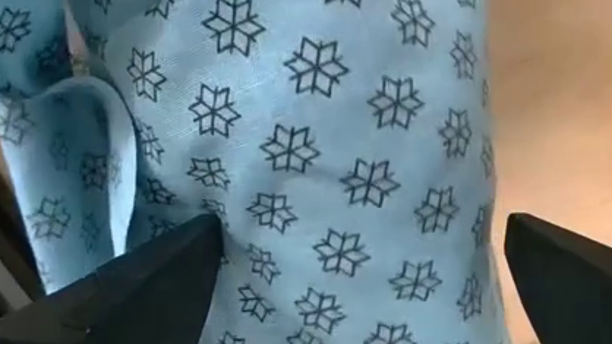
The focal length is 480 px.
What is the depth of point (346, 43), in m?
0.092
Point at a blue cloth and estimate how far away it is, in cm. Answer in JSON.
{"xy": [306, 100], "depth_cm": 9.3}
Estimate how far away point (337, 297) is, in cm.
10.4
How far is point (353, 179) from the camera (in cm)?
9.8
